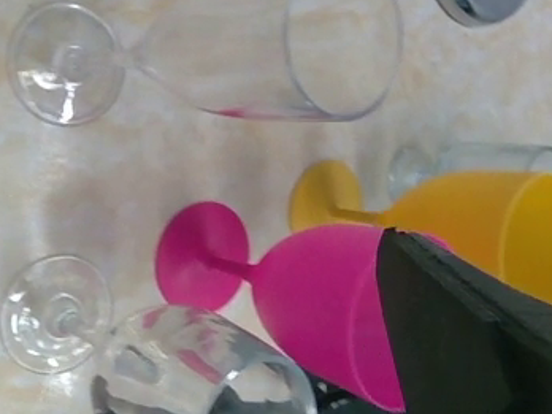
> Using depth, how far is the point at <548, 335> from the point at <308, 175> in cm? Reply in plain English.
About 40.8 centimetres apart.
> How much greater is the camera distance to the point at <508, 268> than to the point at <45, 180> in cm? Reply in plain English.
The point at <508, 268> sits 5.8 centimetres further back.
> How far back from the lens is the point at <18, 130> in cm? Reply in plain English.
Roughly 35.7 centimetres from the viewpoint.
